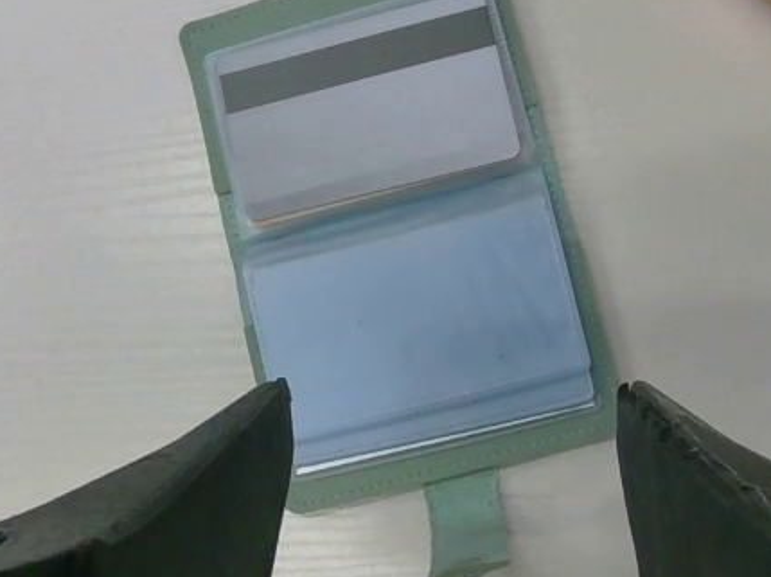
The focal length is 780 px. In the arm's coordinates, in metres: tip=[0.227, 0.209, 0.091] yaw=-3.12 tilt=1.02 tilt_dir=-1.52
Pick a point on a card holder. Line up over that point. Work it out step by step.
Card holder: at (414, 279)
Where the gripper would land: (466, 400)
Gap right in the image ≈ -0.014 m
Gap up in the image ≈ 0.036 m
Image right, in the arm's axes = (cos(yaw), sin(yaw)) = (cos(-3.12), sin(-3.12)) = (-1.000, -0.022)
Image up, in the arm's axes = (-sin(yaw), cos(yaw)) = (0.022, -1.000)
Move = gap right × image right + gap up × image up = -0.014 × (-1.000, -0.022) + 0.036 × (0.022, -1.000) = (0.015, -0.036) m
New position = tip + move = (0.227, 0.209) + (0.015, -0.036) = (0.242, 0.173) m
Length of the move = √(0.015² + (-0.036)²) = 0.039 m
Lined up before moving (within 0.02 m)? 0.039 ≥ 0.02, so no
